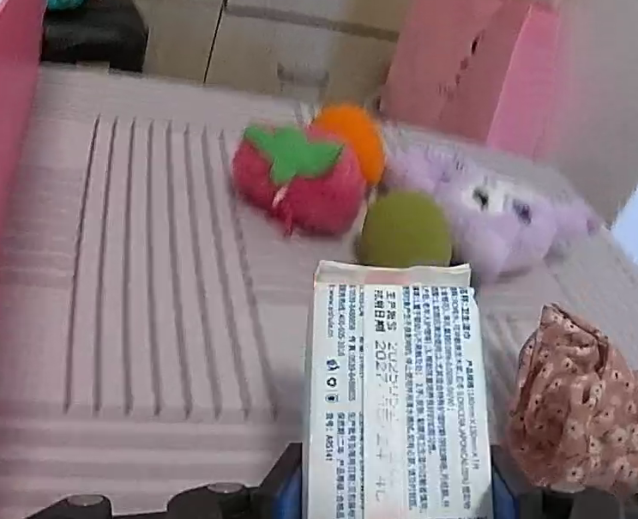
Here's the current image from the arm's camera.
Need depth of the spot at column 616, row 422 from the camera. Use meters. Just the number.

0.189

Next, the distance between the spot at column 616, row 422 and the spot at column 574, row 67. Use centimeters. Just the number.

64.2

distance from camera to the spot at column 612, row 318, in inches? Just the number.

13.0

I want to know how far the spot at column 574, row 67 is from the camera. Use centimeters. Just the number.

72.0

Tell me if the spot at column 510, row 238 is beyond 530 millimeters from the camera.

No.

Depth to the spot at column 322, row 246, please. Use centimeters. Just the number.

29.9

